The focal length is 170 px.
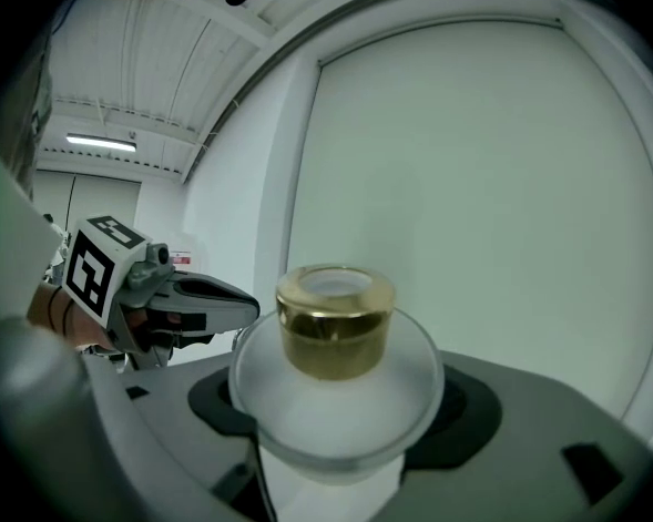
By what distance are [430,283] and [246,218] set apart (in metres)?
0.739

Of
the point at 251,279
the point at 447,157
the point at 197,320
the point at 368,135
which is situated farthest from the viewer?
the point at 251,279

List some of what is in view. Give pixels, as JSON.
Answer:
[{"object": "gold cap", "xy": [334, 317]}, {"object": "frosted white bottle", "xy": [334, 395]}]

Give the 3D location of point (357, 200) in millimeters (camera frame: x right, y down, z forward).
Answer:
(103, -206, 540)

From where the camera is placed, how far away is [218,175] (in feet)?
3.595

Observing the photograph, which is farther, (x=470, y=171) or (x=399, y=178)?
(x=399, y=178)

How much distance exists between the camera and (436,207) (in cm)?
39.0

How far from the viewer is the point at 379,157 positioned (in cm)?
49.4

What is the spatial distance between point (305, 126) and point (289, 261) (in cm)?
68.1

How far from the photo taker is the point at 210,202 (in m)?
1.171

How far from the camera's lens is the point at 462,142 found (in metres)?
0.332

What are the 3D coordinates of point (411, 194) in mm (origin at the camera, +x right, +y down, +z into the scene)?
(244, -194, 431)

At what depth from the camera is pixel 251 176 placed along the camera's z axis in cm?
70.9

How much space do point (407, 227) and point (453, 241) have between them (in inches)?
5.16

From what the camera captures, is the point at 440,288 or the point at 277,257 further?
the point at 277,257

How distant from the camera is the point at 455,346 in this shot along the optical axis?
1.114 feet

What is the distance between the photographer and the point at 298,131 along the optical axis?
27.60 inches

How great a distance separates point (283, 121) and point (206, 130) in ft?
5.499
